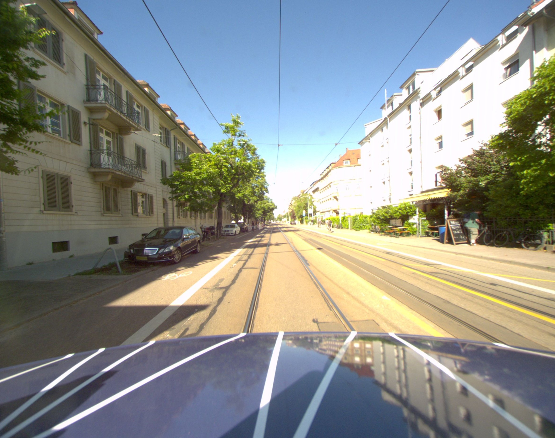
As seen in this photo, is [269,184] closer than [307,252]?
No

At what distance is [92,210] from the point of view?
11.4 m

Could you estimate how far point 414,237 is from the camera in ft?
52.4

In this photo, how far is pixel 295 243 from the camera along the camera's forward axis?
14750 millimetres

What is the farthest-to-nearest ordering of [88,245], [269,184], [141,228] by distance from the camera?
[269,184], [141,228], [88,245]

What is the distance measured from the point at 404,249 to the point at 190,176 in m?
13.3

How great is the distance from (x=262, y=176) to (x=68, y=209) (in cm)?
3021

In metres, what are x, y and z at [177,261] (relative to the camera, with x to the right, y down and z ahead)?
(-4.02, 1.72, 8.71)

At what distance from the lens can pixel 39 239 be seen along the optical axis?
876 cm

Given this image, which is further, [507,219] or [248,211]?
[248,211]

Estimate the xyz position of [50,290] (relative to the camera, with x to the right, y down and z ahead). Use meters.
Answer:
(-5.97, 1.90, 5.73)

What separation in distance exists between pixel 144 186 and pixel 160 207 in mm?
2475

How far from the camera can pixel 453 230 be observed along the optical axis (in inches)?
440

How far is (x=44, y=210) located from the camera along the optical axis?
29.6ft

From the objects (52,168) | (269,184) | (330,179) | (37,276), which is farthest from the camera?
(330,179)

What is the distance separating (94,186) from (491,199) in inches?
769

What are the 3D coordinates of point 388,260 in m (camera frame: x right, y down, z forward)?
(4.32, 1.62, 8.20)

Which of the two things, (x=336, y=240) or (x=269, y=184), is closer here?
(x=336, y=240)

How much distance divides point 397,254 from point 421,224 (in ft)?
25.1

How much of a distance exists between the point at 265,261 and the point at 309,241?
26.4ft

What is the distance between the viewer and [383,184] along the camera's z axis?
32.1m

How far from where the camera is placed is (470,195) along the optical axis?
39.2 ft

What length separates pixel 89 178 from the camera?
11.3 metres
